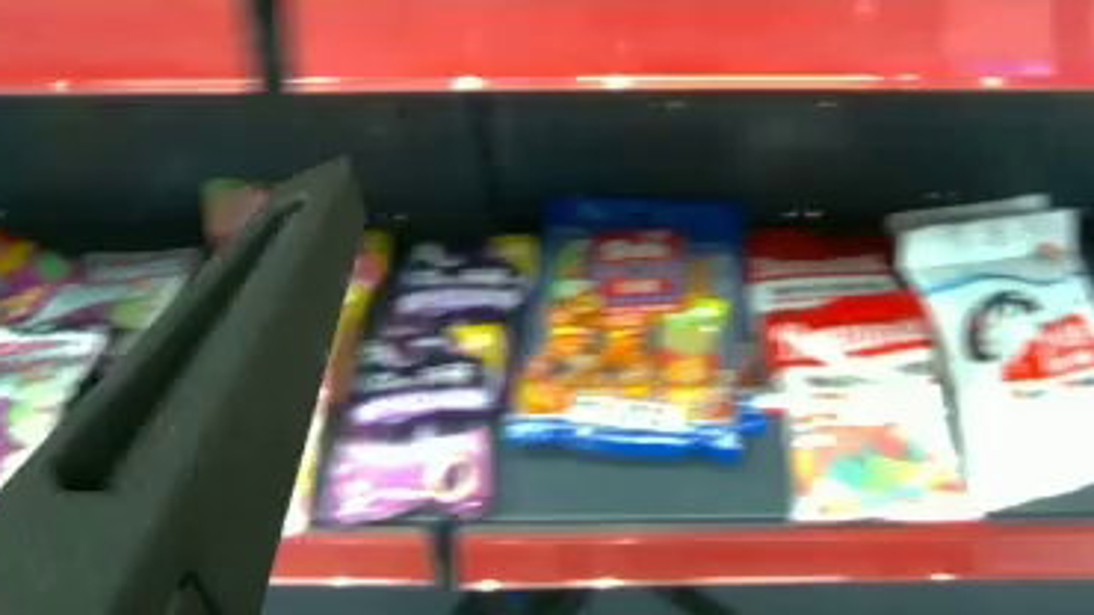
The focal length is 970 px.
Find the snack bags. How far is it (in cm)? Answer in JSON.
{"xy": [628, 326], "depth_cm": 72.7}
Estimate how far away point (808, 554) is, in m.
0.664
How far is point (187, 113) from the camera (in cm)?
79.3
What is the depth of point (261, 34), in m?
0.368
